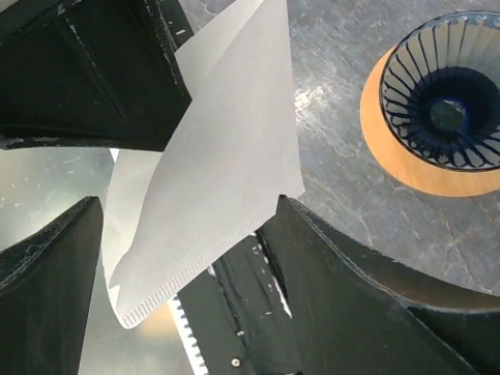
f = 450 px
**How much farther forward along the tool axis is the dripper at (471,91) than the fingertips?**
14.3 cm.

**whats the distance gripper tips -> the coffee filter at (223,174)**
3.5 cm.

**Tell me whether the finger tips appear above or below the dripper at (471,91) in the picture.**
Below.

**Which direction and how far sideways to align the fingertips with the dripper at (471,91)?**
Right: 19.4 cm.

